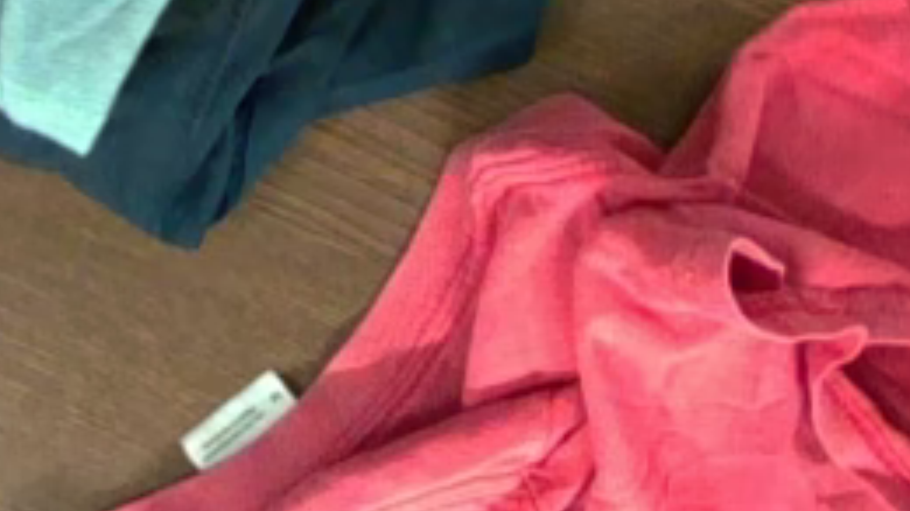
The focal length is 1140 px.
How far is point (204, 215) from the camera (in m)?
0.293
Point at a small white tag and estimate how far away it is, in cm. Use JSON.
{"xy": [260, 404], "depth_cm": 31.4}
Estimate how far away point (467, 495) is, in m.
0.299
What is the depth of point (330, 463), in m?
0.301
